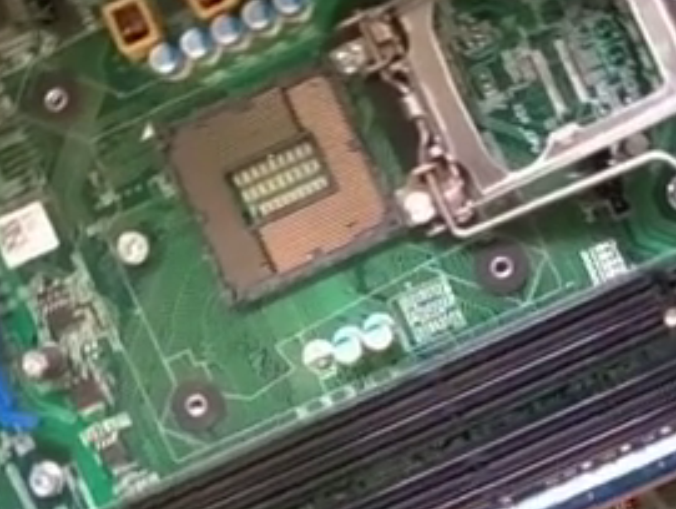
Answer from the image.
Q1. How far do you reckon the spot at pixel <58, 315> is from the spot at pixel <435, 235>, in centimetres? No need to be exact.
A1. 9 centimetres.

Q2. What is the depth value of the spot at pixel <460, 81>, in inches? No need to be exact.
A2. 9 inches.

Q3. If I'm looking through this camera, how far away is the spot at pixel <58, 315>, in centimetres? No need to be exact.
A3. 23 centimetres.

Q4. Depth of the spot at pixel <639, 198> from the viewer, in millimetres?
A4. 215 millimetres.

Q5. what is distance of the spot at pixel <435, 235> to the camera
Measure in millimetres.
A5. 219 millimetres.

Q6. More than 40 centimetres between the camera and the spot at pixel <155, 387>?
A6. No.

